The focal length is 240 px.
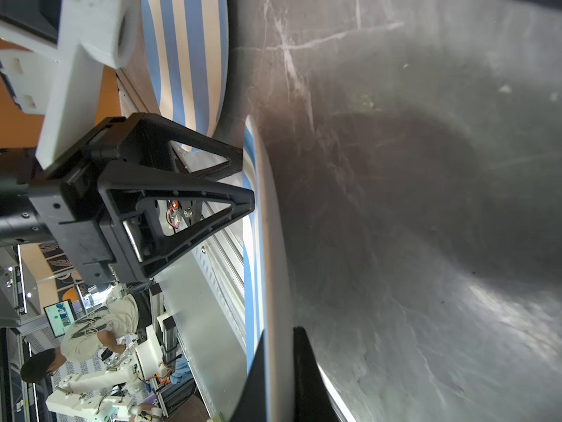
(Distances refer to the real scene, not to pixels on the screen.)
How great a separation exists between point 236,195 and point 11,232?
12.5 centimetres

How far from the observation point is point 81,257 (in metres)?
0.128

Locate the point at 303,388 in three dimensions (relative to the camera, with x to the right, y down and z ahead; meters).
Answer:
(0.006, 0.045, 0.066)

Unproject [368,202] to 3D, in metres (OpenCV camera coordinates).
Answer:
(0.048, -0.005, 0.127)

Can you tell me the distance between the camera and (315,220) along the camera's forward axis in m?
0.162

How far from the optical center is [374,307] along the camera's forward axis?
5.56 inches

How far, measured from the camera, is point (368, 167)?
0.123m

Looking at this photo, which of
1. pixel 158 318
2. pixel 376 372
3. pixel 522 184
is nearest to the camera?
pixel 522 184

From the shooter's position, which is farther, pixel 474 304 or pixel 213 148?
pixel 213 148

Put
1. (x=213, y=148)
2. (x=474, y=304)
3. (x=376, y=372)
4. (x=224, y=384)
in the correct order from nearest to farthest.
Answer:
(x=474, y=304) → (x=376, y=372) → (x=213, y=148) → (x=224, y=384)

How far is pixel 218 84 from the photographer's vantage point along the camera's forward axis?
20.1 cm

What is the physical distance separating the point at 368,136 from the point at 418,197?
36 millimetres

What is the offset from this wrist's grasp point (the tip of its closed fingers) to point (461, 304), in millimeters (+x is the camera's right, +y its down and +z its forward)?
(80, -9, 9)

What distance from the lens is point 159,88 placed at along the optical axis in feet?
1.000

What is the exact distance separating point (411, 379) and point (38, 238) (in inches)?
9.01

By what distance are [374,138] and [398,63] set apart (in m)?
0.031

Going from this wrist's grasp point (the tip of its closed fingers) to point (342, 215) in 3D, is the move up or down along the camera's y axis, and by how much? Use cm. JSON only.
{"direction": "up", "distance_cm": 4.5}

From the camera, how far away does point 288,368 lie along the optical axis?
0.071m

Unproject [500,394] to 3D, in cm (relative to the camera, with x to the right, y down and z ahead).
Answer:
(9.5, 7.4, 10.2)

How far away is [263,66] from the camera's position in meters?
0.162

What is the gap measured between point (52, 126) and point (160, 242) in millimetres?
77

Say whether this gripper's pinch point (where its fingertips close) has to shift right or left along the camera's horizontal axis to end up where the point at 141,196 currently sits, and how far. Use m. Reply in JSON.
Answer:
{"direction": "left", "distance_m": 0.072}

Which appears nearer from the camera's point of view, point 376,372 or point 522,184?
point 522,184

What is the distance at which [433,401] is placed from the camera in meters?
0.128

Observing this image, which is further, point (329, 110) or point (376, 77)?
point (329, 110)

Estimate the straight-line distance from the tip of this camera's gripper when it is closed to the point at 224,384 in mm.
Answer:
412
